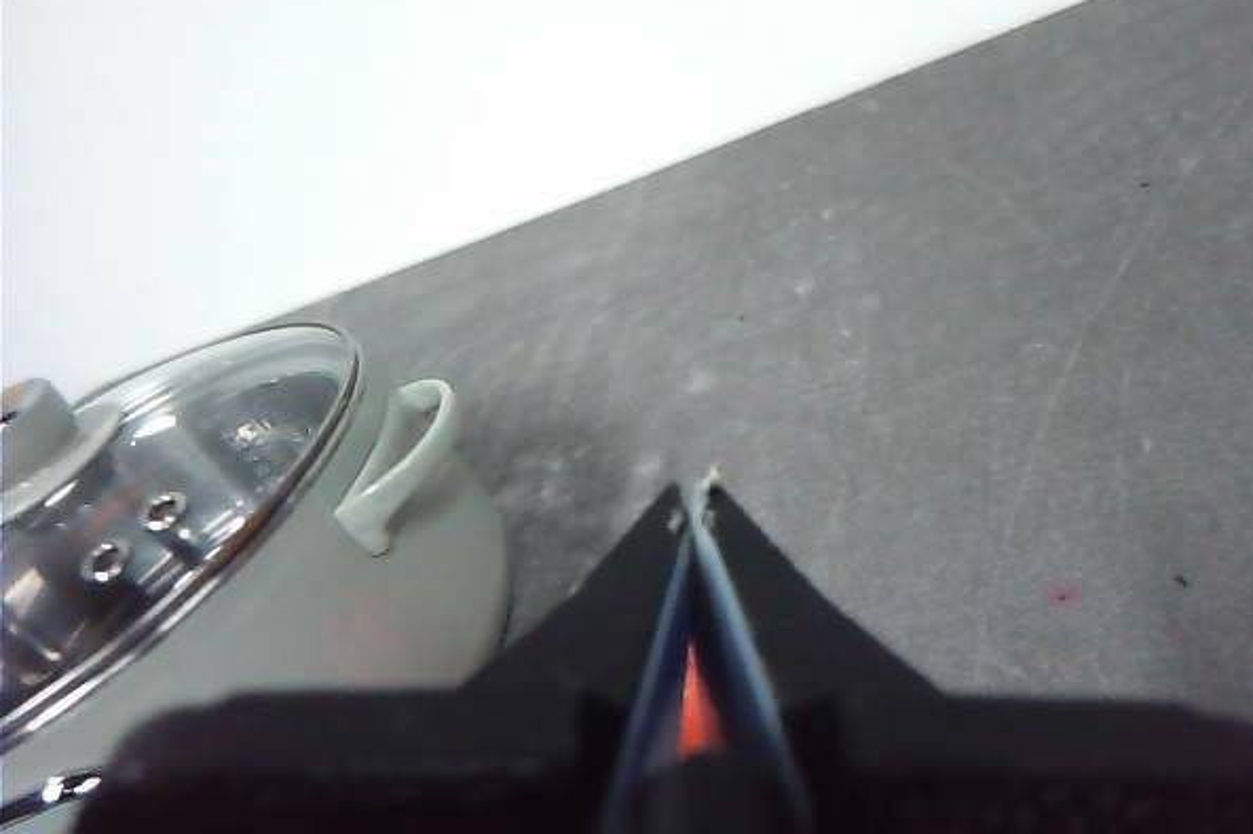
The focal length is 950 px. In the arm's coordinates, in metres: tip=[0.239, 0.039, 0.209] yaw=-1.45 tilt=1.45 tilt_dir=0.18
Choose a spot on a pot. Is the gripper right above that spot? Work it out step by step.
Pot: pixel (277, 604)
Going straight down, the gripper lands: below the picture
Gap right in the picture ≈ -0.180 m
Gap up in the picture ≈ 0.125 m
Picture right, in the arm's axes = (cos(yaw), sin(yaw)) = (cos(-1.45), sin(-1.45)) = (0.121, -0.993)
Picture up, in the arm's axes = (-sin(yaw), cos(yaw)) = (0.993, 0.121)
Move = gap right × picture right + gap up × picture up = -0.180 × (0.121, -0.993) + 0.125 × (0.993, 0.121) = (0.102, 0.194) m
New position = tip + move = (0.239, 0.039) + (0.102, 0.194) = (0.341, 0.233) m
Length of the move = √(0.102² + 0.194²) = 0.219 m
Lined up (within 0.02 m)? 0.219 ≥ 0.02, so no
